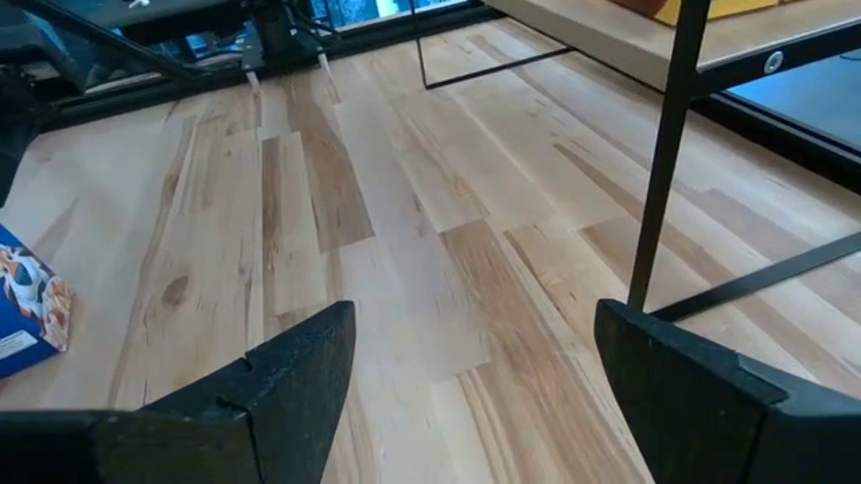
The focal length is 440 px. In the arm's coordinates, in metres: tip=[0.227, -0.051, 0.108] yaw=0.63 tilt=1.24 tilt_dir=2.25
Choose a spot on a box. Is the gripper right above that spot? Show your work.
Box: pixel (36, 295)
Where the gripper would land: below the image
Offset right in the image ≈ -0.298 m
Offset up in the image ≈ 0.127 m
Image right, in the arm's axes = (cos(yaw), sin(yaw)) = (cos(0.63), sin(0.63)) = (0.808, 0.589)
Image up, in the arm's axes = (-sin(yaw), cos(yaw)) = (-0.589, 0.808)
Move = offset right * image right + offset up * image up = -0.298 * (0.808, 0.589) + 0.127 * (-0.589, 0.808) = (-0.316, -0.073) m
New position = tip + move = (0.227, -0.051) + (-0.316, -0.073) = (-0.089, -0.124) m
Distance to move = sqrt((-0.316)^2 + (-0.073)^2) = 0.324 m
Lined up (within 0.02 m)? 0.324 >= 0.02, so no
